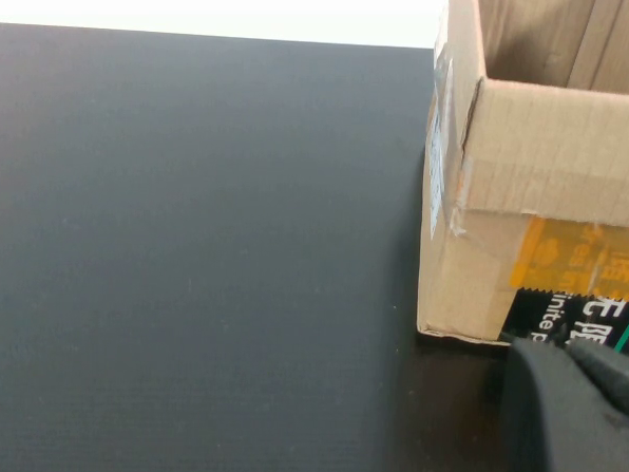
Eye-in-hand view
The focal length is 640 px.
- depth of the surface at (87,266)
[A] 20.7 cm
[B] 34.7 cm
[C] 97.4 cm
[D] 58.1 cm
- B
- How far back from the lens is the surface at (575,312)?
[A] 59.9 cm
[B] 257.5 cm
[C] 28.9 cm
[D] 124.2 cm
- C
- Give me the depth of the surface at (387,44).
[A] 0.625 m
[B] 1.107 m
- A
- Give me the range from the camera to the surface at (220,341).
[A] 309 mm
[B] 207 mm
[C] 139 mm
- A
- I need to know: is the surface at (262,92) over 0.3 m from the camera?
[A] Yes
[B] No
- A
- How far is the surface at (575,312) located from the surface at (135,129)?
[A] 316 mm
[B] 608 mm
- A
